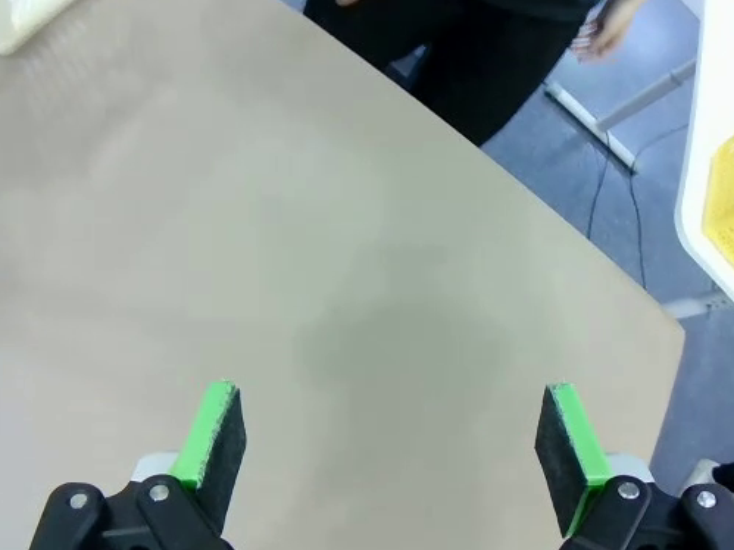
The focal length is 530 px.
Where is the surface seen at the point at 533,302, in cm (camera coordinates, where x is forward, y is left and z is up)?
(54.0, -17.3, -2.9)

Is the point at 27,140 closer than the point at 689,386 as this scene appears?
Yes

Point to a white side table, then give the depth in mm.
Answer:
(731, 87), 839 mm

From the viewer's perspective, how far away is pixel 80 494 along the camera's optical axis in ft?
0.287

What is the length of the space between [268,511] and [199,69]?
1.307 ft

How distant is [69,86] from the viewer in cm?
42.0

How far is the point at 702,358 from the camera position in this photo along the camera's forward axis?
72.51 inches

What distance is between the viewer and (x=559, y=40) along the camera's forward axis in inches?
28.29

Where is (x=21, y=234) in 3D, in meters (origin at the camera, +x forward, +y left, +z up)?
(0.381, 0.288, 0.031)

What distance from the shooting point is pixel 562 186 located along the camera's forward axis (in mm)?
1741

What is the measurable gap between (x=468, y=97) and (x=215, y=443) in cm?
83.2

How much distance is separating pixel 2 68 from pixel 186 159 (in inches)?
8.44

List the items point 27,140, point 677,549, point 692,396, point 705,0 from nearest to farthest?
point 677,549 → point 27,140 → point 705,0 → point 692,396

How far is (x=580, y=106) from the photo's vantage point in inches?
72.34

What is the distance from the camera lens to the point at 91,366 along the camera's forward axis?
0.382 metres

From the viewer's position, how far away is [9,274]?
371mm

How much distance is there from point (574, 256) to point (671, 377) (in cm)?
21.8

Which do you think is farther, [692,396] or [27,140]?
[692,396]
